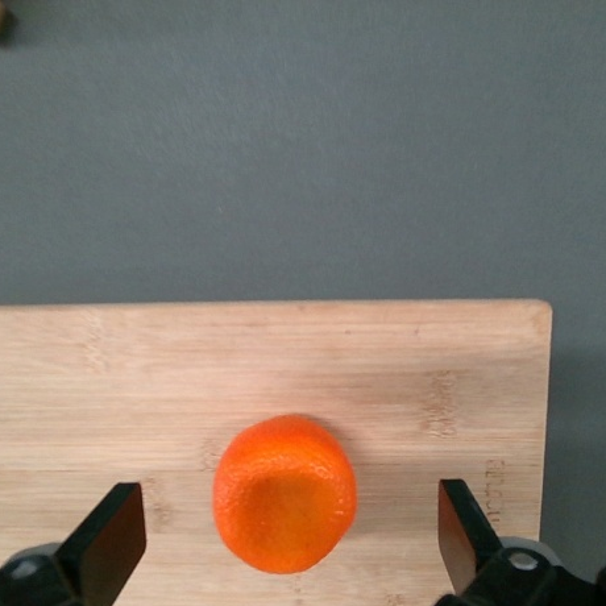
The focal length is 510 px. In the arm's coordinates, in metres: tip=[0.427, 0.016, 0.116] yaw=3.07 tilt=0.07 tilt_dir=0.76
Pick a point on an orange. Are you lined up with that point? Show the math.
Orange: pixel (285, 484)
Going straight down, the gripper lands at: (310, 432)
Gap right in the picture ~ -0.011 m
Gap up in the picture ~ -0.019 m
Picture right, in the arm's axes = (cos(yaw), sin(yaw)) = (cos(3.07), sin(3.07)) = (-0.997, 0.072)
Picture up, in the arm's axes = (-sin(yaw), cos(yaw)) = (-0.072, -0.997)
Move = gap right * picture right + gap up * picture up = -0.011 * (-0.997, 0.072) + (-0.019) * (-0.072, -0.997) = (0.012, 0.018) m
Goal = tip + move = (0.427, 0.016) + (0.012, 0.018) = (0.439, 0.034) m
Distance to move = sqrt(0.012**2 + 0.018**2) = 0.022 m
Lined up (within 0.02 m)? 0.022 >= 0.02, so no
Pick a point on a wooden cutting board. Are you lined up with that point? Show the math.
Wooden cutting board: pixel (67, 401)
Going straight down, the gripper lands at: (310, 432)
Gap right in the picture ~ -0.136 m
Gap up in the picture ~ 0.005 m
Picture right, in the arm's axes = (cos(yaw), sin(yaw)) = (cos(3.07), sin(3.07)) = (-0.997, 0.072)
Picture up, in the arm's axes = (-sin(yaw), cos(yaw)) = (-0.072, -0.997)
Move = gap right * picture right + gap up * picture up = -0.136 * (-0.997, 0.072) + 0.005 * (-0.072, -0.997) = (0.135, -0.015) m
Goal = tip + move = (0.427, 0.016) + (0.135, -0.015) = (0.562, 0.001) m
Distance to move = sqrt(0.135**2 + (-0.015)**2) = 0.136 m
Lined up (within 0.02 m)? 0.136 >= 0.02, so no
